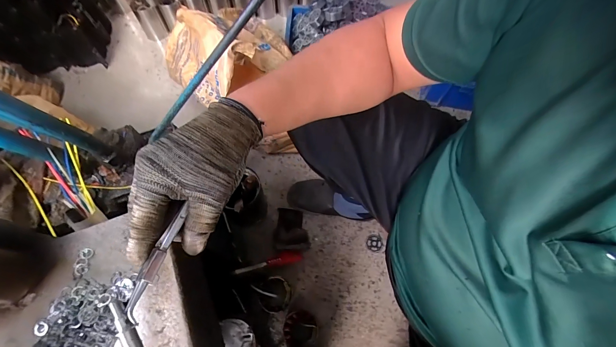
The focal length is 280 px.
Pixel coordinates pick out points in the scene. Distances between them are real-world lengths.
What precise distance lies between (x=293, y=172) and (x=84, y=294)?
2.066 ft

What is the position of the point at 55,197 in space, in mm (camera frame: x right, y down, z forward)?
(-446, 42, 503)

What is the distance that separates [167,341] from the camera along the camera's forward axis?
1.093ft

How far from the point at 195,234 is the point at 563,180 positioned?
0.29 meters

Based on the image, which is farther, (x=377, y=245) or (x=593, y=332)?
(x=377, y=245)

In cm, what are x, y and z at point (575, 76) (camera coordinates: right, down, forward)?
(17.9, -6.5, 19.1)

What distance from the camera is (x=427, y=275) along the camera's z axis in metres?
0.34

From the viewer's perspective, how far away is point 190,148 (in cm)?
24.4

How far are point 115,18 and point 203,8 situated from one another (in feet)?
1.38

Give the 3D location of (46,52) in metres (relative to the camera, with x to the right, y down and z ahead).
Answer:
(-0.919, -0.426, 1.001)

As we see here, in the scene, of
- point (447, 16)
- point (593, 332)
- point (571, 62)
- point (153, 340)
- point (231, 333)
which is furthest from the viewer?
point (231, 333)

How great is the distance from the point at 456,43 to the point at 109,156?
53.8 centimetres

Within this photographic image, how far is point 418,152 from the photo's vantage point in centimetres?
45.5

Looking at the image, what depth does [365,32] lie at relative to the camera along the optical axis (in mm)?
350

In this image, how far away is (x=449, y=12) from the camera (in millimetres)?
271

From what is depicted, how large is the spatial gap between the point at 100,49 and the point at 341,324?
1.27 metres

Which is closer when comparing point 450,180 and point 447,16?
point 447,16

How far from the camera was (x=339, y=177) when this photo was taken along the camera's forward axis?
0.50 m

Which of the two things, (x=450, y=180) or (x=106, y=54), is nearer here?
(x=450, y=180)

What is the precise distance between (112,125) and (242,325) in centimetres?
82.2

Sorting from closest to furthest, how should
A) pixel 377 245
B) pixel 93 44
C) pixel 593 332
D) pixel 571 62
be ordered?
pixel 571 62, pixel 593 332, pixel 377 245, pixel 93 44

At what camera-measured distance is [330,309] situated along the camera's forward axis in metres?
0.75

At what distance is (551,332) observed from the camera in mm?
239
